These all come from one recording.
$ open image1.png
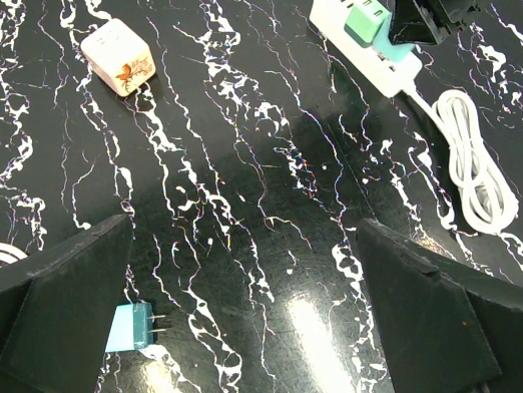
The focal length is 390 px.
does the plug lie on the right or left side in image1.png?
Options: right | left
left
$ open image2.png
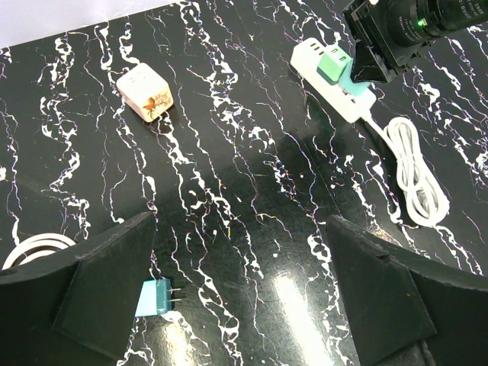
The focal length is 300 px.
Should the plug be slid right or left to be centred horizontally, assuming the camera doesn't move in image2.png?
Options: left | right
right
